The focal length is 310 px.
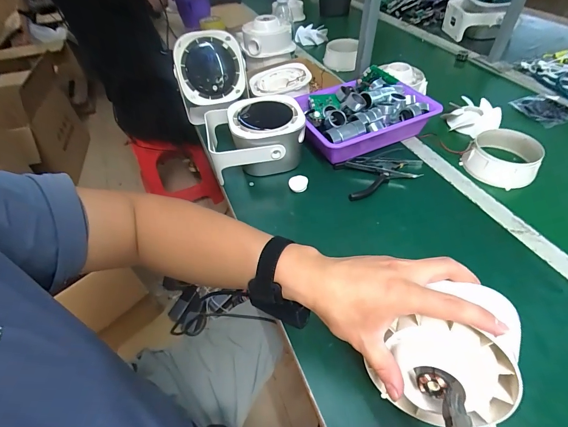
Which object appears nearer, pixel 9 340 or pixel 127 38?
pixel 9 340

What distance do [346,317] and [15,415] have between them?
9.60 inches

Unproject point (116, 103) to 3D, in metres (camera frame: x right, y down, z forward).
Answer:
(-0.707, -0.462, 1.286)

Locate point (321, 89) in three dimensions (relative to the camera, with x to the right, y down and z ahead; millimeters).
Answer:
(88, -290, 718)

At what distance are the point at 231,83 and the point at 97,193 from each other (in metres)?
0.464

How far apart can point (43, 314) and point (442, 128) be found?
81.4cm

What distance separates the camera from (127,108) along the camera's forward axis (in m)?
1.290

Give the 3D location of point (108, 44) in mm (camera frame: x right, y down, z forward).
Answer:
(-627, -602, 1093)

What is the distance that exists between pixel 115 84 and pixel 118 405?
1292mm

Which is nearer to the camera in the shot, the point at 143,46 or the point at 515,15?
the point at 515,15

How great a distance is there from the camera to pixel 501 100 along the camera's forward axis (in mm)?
864

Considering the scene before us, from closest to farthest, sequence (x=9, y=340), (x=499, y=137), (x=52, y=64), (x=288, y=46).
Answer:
(x=9, y=340) → (x=499, y=137) → (x=288, y=46) → (x=52, y=64)

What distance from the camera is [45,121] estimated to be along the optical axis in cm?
181.0

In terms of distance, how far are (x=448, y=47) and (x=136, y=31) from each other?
3.373 ft

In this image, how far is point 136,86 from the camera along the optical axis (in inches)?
46.76

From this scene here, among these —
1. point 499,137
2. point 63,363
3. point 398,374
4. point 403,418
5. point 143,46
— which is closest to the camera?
point 63,363

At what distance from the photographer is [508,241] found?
483 mm

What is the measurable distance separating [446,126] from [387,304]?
24.61 inches

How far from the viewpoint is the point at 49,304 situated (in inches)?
9.99

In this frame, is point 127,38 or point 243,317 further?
point 127,38

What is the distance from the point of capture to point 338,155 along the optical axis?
0.622 metres

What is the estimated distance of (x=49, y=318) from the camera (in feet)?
0.801

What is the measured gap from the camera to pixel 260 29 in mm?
814
